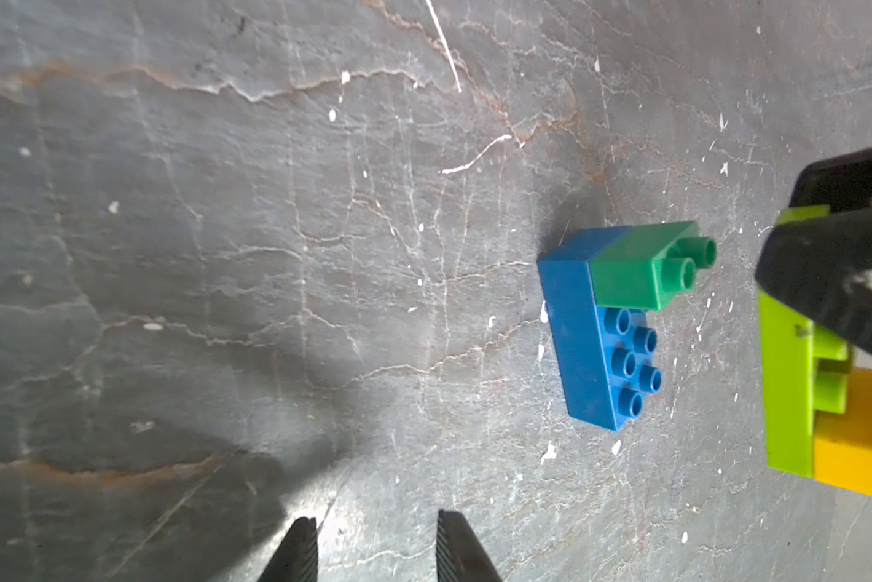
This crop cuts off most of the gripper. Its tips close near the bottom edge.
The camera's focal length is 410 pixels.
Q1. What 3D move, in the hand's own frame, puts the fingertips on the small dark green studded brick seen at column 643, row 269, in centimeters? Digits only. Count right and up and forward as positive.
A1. (7.8, 4.4, 5.0)

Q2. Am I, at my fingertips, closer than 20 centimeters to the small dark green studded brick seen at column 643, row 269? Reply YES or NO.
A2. YES

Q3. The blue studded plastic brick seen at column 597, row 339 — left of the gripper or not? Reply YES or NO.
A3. NO

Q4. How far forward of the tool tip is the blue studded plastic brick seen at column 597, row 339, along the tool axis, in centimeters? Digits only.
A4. 6.0

